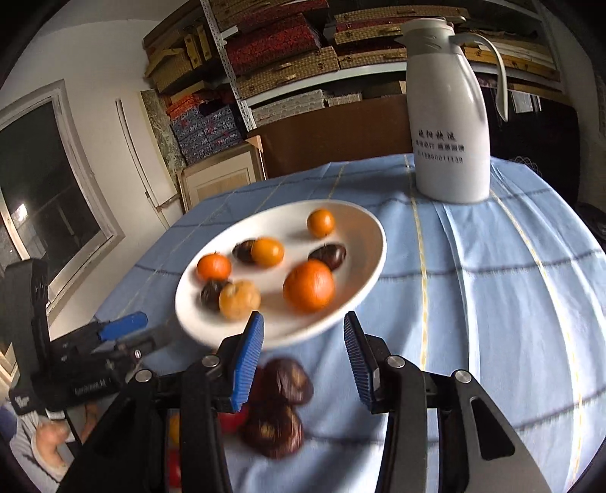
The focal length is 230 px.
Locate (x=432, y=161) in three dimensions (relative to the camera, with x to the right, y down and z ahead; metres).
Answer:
(0.192, -0.145, 0.290)

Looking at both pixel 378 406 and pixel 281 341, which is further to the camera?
pixel 281 341

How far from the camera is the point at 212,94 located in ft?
4.158

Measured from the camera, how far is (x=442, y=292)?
194 mm

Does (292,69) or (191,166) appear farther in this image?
(191,166)

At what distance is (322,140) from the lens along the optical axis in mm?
1050

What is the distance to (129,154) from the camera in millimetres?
1012

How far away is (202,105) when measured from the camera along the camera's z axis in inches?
46.39

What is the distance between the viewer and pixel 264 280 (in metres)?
0.275

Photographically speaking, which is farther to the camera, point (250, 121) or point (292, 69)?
point (250, 121)

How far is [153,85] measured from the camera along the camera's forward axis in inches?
40.13

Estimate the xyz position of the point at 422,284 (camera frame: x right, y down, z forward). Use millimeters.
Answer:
(117, 26, 209)

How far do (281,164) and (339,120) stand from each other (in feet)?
1.285

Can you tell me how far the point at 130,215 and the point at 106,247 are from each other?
0.245m

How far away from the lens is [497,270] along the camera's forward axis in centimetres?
18.4

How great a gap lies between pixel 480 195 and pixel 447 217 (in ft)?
0.279

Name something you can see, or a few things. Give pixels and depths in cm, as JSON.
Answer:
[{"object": "dark fruit", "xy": [273, 432], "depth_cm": 12.2}]

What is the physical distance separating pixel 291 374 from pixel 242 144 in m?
1.253
